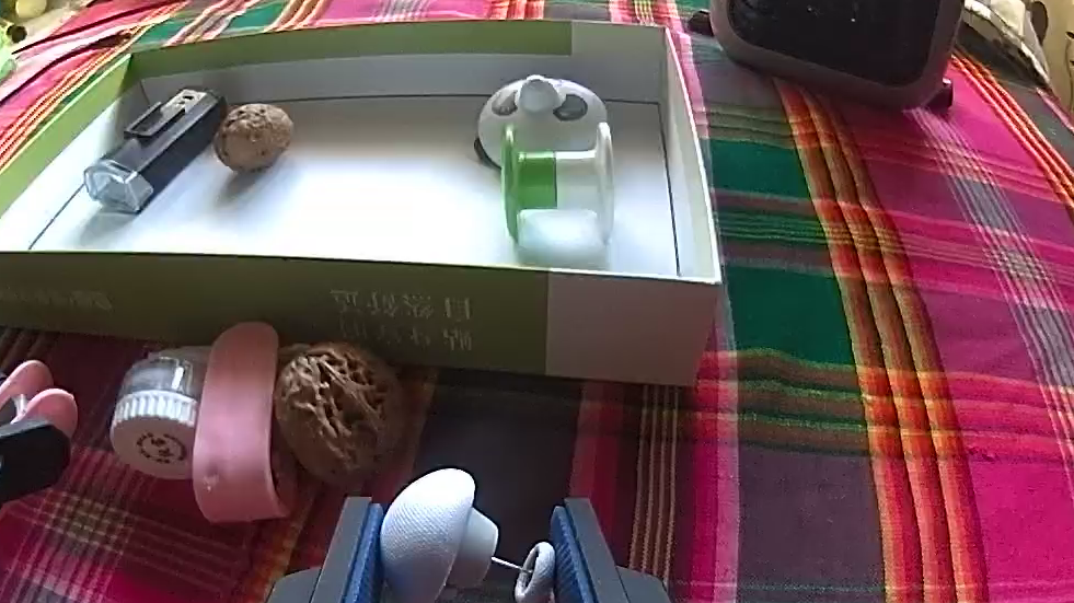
> Could a parallel gripper set to 4 centimetres close around the walnut located at (x=341, y=402)? (yes/no)
Yes.
